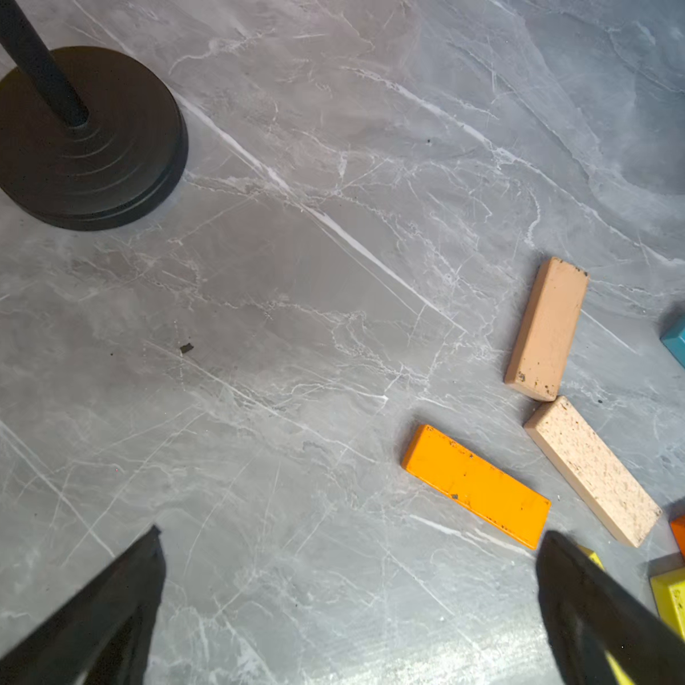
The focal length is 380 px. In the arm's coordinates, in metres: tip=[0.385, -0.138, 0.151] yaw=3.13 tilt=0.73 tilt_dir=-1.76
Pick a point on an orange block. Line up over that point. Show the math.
Orange block: pixel (476, 483)
Going straight down, the gripper lands at: (320, 490)
Offset right in the picture ≈ 0.088 m
Offset up in the picture ≈ 0.004 m
Picture right, in the arm's axes = (cos(yaw), sin(yaw)) = (cos(3.13), sin(3.13)) = (-1.000, 0.012)
Picture up, in the arm's axes = (-sin(yaw), cos(yaw)) = (-0.012, -1.000)
Move = offset right × picture right + offset up × picture up = 0.088 × (-1.000, 0.012) + 0.004 × (-0.012, -1.000) = (-0.088, -0.003) m
New position = tip + move = (0.385, -0.138) + (-0.088, -0.003) = (0.297, -0.141) m
Length of the move = √((-0.088)² + (-0.003)²) = 0.088 m
Lined up already (within 0.02 m)? 0.088 ≥ 0.02, so no
